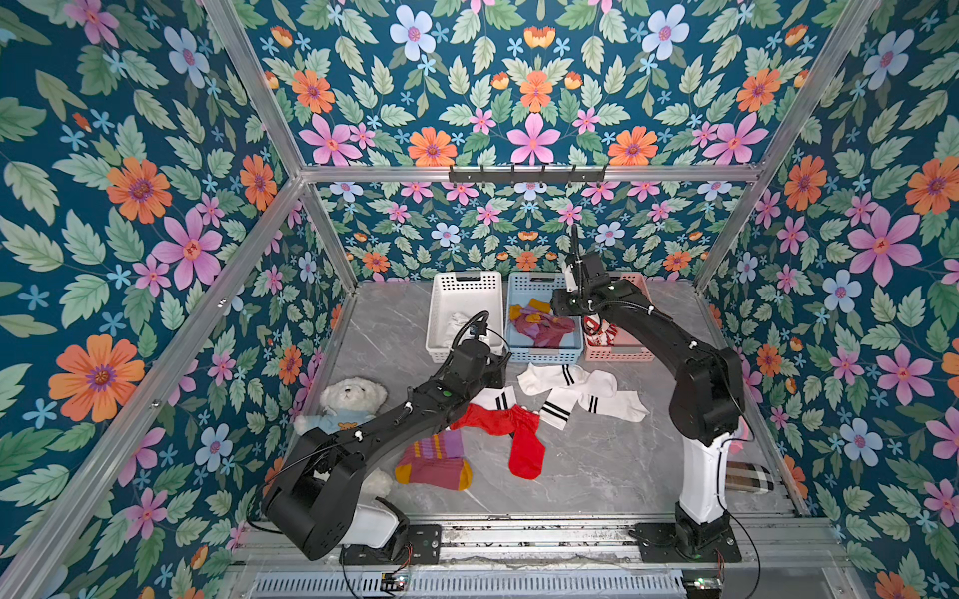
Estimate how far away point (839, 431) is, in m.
0.762
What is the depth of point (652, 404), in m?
0.948
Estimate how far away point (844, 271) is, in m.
0.742
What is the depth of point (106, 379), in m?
0.518
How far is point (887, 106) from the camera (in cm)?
66.0
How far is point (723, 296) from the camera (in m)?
1.150
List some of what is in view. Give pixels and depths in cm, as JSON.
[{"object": "black hook rail", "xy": [512, 177], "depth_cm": 93.5}, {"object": "white sock", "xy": [602, 397], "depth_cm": 96.6}, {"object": "white sock black stripes", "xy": [538, 379], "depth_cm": 99.8}]
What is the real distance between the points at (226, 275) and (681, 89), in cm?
102.2
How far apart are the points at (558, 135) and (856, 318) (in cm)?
73.6
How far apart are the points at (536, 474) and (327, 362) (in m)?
0.689
